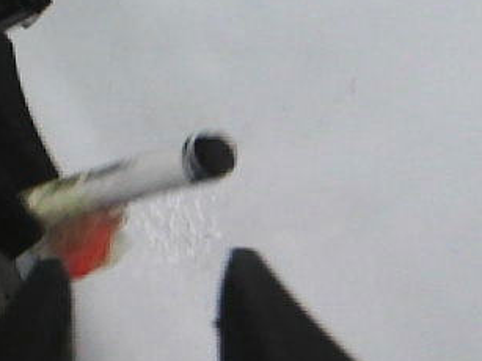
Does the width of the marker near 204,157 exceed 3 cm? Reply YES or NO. NO
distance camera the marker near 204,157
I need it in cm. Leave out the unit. 23.9
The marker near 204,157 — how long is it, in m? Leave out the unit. 0.073
